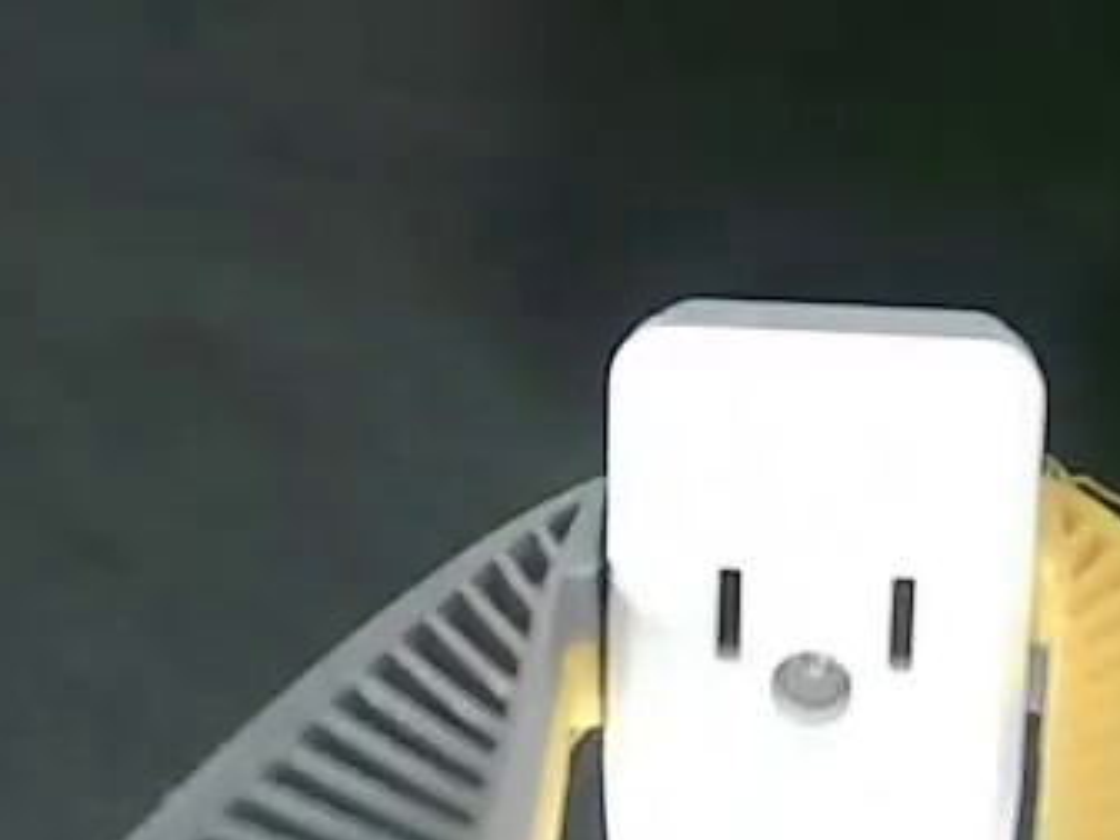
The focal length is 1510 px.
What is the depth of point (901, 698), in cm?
10.7
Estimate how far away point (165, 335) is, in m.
0.13
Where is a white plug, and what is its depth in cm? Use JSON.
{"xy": [825, 468], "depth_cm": 10.3}
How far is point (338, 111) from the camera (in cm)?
12.0
